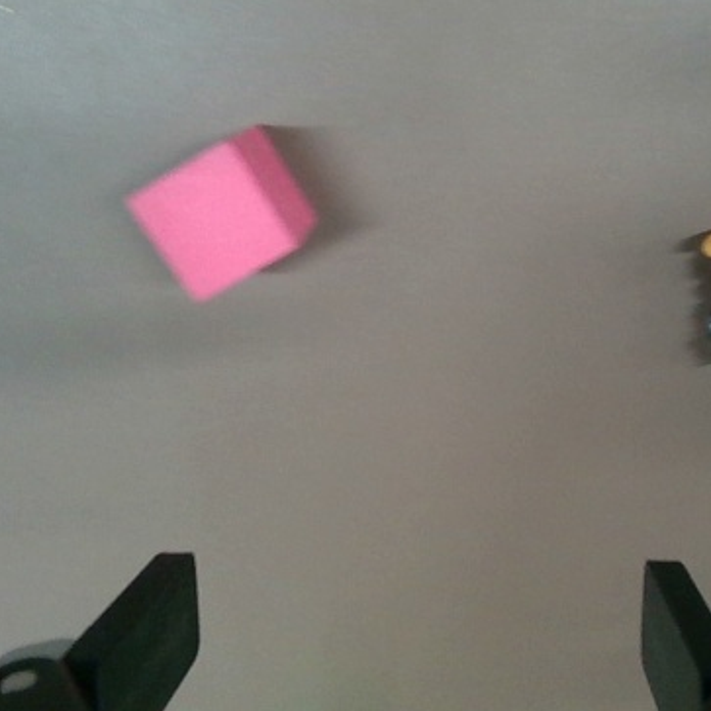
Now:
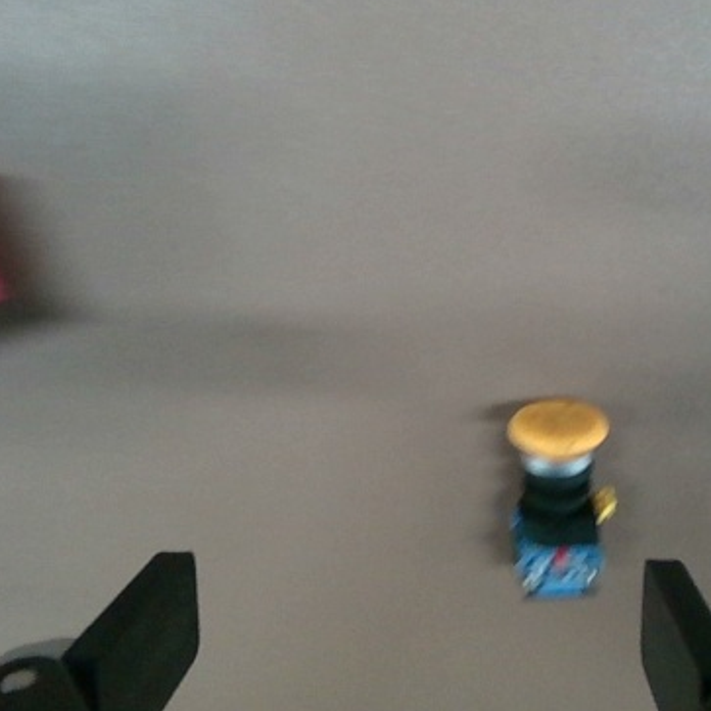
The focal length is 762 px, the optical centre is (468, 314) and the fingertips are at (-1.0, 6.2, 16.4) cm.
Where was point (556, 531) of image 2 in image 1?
out of view
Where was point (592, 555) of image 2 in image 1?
out of view
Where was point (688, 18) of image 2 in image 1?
out of view
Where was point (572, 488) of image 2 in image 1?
out of view
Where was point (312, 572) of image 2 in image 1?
[560, 393]
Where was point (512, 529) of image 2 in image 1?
out of view
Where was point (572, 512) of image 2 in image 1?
out of view
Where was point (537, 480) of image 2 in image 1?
out of view
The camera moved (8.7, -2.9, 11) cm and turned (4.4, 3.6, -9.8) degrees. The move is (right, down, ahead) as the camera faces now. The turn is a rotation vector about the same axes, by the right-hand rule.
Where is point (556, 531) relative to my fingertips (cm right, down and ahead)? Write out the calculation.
Match in image 1: out of view, so can't triangulate
Depth ≈ 31.0 cm
Right of the camera = (x − centre x) × depth ÷ focal length = (556 − 468) × 31.0 ÷ 762 = 3.6 cm
Down from the camera = (y − centre y) × depth ÷ focal length = (531 − 314) × 31.0 ÷ 762 = 8.8 cm
Offset = (right, down, depth) − fingertips = (3.6, 8.8, 31.0) − (-1.0, 6.2, 16.4) = (4.6, 2.6, 14.6) cm
Would closing now pinch that exact spot? no
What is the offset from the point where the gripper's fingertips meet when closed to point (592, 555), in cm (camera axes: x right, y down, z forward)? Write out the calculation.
Match in image 1: out of view, so can't triangulate
Depth ≈ 31.2 cm
Right of the camera = (x − centre x) × depth ÷ focal length = (592 − 468) × 31.2 ÷ 762 = 5.1 cm
Down from the camera = (y − centre y) × depth ÷ focal length = (555 − 314) × 31.2 ÷ 762 = 9.9 cm
Offset = (right, down, depth) − fingertips = (5.1, 9.9, 31.2) − (-1.0, 6.2, 16.4) = (6.1, 3.7, 14.8) cm
Would closing now pinch that exact spot? no
